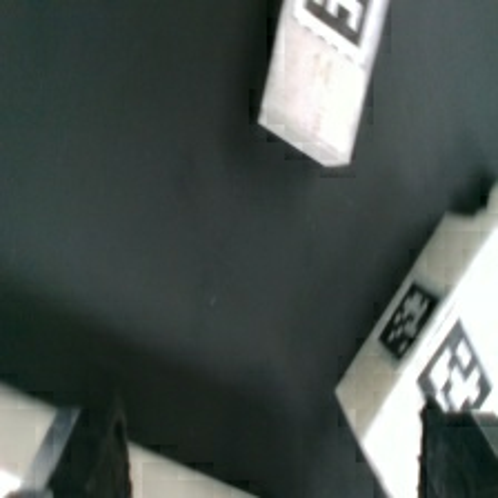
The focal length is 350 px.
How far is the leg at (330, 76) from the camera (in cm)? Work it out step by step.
Physical span ≈ 3.2 cm
Edge pixels: (270, 62), (367, 86)
Apparent span = √((367 - 270)² + (86 - 62)²) = 100 px
Depth = focal length · physical span / apparent span = 350 · 3.2 / 100 = 11.2 cm
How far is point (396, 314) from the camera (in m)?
0.14
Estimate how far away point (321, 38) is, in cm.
11.3
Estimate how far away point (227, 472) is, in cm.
15.1
